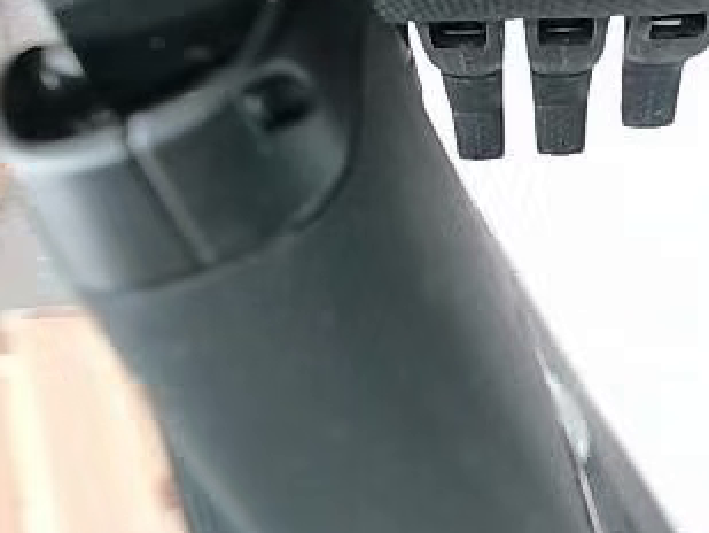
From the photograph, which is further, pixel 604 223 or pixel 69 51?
pixel 604 223

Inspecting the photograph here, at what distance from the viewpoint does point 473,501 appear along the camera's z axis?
70mm

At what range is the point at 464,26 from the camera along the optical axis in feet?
0.38

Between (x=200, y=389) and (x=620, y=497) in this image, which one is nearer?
(x=200, y=389)

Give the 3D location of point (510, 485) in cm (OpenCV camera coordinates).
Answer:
(1.6, 2.3, 7.2)

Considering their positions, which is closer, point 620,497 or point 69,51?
point 69,51

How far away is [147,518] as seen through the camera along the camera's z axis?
0.45 metres

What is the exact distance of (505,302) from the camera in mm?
72

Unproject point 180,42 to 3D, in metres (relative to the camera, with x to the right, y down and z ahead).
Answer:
(-0.013, -0.017, 0.053)

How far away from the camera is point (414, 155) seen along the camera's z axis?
0.198 feet

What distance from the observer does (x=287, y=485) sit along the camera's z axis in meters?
0.07

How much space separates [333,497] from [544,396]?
2.7 centimetres

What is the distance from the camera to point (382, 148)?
0.188 ft

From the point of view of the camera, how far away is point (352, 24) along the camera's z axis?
56mm

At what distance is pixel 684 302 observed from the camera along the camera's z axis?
1.962 feet

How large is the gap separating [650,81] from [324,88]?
107 millimetres

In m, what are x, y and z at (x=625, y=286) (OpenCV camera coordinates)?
(0.266, 0.020, 0.647)

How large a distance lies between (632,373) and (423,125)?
649 mm

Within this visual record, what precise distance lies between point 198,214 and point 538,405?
1.70 inches

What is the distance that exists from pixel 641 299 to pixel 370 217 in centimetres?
64.0
